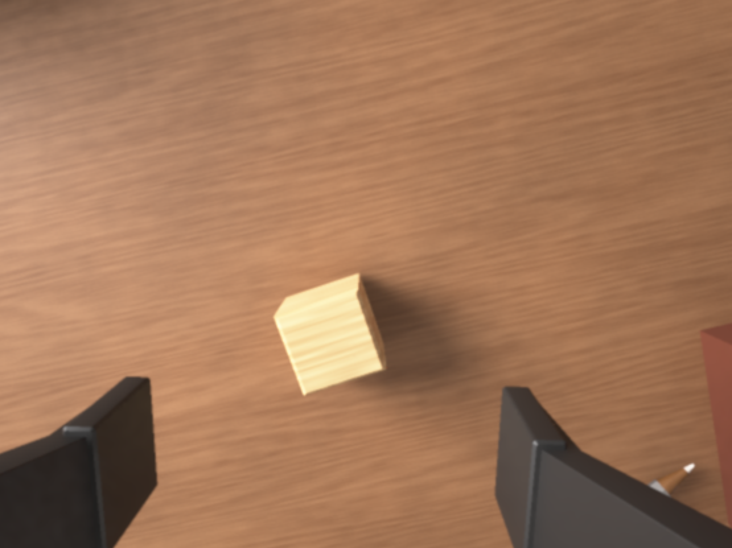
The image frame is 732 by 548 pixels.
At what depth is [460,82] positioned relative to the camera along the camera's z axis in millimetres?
182

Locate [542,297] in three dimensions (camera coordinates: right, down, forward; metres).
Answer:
(0.068, 0.009, 0.197)

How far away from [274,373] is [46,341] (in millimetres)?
89

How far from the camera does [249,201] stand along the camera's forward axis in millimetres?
190

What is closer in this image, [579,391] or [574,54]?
[574,54]

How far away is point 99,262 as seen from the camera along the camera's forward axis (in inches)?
7.63

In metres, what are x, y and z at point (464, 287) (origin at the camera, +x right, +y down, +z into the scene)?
(0.038, 0.005, 0.196)

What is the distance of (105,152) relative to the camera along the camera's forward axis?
0.186m

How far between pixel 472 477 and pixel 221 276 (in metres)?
0.129

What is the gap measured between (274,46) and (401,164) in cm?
6.1

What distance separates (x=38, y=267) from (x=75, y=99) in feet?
0.211

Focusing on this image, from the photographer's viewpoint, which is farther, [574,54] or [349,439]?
[349,439]

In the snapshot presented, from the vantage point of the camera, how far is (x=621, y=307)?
197mm

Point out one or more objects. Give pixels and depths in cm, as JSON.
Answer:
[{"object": "cube", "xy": [330, 334], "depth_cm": 16.9}]

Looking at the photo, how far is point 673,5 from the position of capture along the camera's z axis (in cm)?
17.8

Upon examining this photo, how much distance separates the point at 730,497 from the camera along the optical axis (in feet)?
0.682

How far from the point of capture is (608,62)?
0.594 ft
